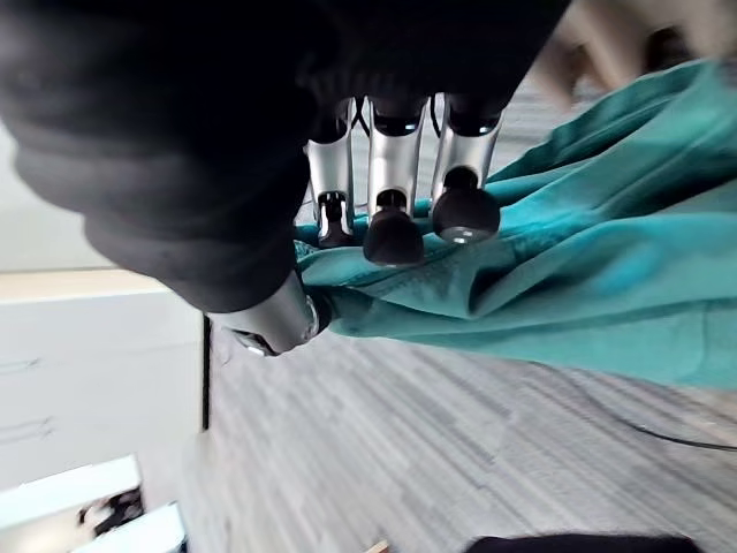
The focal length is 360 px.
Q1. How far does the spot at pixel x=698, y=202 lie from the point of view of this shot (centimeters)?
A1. About 13.4 centimeters.

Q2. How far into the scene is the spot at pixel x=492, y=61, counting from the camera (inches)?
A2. Estimated at 2.6 inches.

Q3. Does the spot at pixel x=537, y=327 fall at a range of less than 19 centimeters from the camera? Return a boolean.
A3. true

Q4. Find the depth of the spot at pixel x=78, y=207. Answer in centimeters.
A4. Roughly 6.1 centimeters from the viewpoint.

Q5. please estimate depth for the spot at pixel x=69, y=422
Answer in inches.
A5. Depth: 64.2 inches.

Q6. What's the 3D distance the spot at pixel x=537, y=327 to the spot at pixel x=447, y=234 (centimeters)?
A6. Around 5.9 centimeters.

